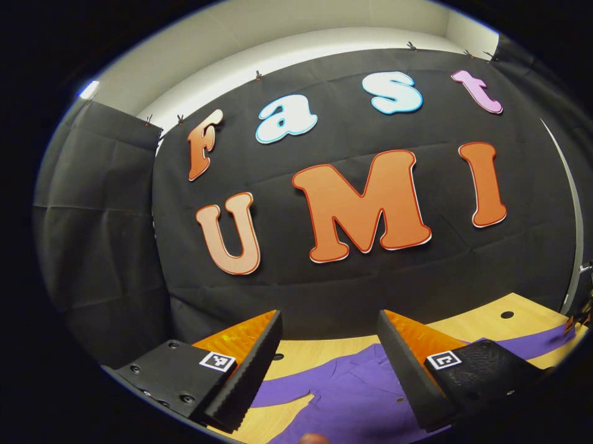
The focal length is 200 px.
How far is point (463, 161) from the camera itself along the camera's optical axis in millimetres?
291

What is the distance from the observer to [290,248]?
0.453 meters

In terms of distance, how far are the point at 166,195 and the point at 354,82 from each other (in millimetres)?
700

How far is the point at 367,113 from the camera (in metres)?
0.358

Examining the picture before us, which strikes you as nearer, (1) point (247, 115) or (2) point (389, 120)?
(2) point (389, 120)

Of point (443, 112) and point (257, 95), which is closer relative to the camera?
point (443, 112)

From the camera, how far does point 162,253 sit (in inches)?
23.94

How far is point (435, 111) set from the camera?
29.6 centimetres

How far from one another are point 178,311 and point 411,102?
3.424 ft

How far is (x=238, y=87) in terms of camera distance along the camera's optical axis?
1.615 feet

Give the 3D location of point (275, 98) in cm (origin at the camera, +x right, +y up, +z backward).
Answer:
(-7.3, 38.1, -44.3)

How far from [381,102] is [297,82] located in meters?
0.246

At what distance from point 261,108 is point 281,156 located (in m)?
0.196

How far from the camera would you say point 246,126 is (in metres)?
0.477

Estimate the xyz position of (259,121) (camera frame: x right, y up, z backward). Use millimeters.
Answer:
(-108, 302, -461)

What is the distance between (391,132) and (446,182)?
0.543ft

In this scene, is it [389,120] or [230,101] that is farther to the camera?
[230,101]

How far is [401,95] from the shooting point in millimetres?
317

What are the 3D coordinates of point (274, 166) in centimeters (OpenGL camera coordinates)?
(-5.5, 14.8, -45.0)

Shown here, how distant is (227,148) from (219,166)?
6.0 centimetres

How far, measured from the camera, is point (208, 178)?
525mm
